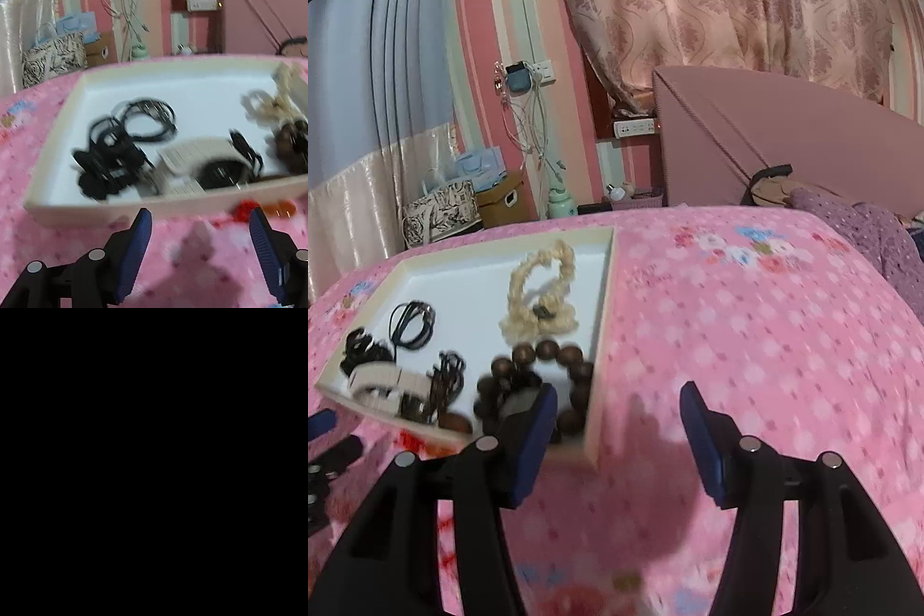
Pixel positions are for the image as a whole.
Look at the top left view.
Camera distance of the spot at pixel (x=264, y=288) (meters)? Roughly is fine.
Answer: 0.12 meters
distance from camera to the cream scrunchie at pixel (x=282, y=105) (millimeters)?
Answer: 225 millimeters
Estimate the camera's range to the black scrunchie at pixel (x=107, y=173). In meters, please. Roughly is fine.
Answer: 0.18 meters
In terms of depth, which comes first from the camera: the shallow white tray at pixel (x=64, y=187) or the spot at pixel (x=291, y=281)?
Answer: The spot at pixel (x=291, y=281)
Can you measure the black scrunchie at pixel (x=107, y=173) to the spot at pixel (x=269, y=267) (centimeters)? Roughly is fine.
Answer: 14 centimeters
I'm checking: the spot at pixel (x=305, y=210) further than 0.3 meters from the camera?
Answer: No
